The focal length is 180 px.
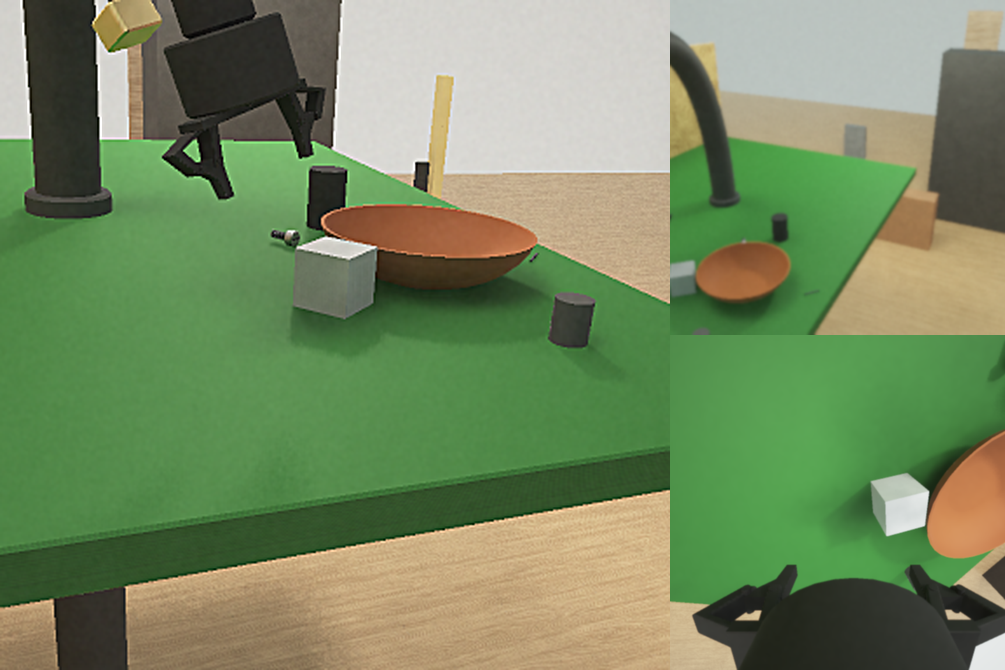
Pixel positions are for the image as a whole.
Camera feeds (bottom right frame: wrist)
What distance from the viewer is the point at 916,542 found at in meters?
0.29

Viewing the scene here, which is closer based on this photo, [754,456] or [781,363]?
[781,363]

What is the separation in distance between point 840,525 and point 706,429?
164mm

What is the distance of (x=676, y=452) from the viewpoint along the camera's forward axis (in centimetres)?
17.1

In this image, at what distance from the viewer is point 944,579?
366mm

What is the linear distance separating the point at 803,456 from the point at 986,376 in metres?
0.20

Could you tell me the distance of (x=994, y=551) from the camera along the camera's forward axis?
1741 mm

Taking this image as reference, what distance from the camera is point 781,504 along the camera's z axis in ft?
0.70

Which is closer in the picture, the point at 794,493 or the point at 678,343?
the point at 678,343

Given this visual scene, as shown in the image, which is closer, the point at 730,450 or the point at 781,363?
the point at 781,363

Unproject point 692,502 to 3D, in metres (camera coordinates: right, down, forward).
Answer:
(-0.142, 0.000, 0.196)

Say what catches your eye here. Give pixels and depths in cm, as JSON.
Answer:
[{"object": "block", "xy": [899, 503], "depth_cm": 18.0}, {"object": "bowl", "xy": [998, 488], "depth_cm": 24.9}]

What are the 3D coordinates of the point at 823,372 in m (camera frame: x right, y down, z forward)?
(-0.011, -0.107, 0.154)

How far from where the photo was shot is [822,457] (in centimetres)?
19.2

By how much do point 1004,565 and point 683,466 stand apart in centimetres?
259.7

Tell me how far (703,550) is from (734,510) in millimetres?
70

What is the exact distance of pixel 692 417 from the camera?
15.9 cm

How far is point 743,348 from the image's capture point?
141 millimetres
